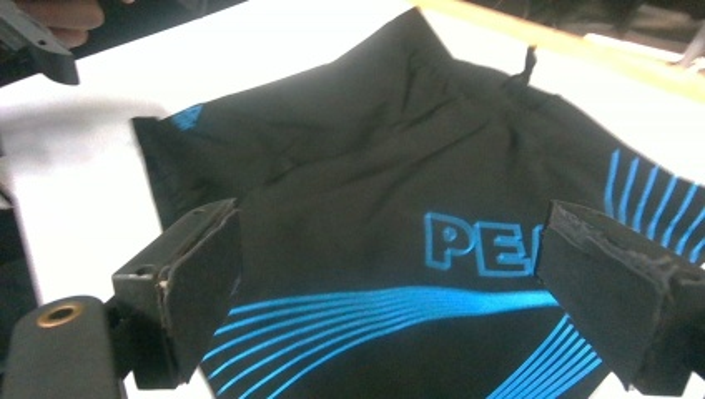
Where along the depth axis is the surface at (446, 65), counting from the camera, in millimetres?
369 mm

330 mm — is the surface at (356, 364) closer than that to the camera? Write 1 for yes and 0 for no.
1

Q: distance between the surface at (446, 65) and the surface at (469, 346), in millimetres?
280 mm

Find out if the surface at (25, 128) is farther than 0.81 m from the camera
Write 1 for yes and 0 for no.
0

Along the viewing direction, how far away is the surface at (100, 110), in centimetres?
38.1 cm

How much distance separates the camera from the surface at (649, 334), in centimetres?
6.2 cm

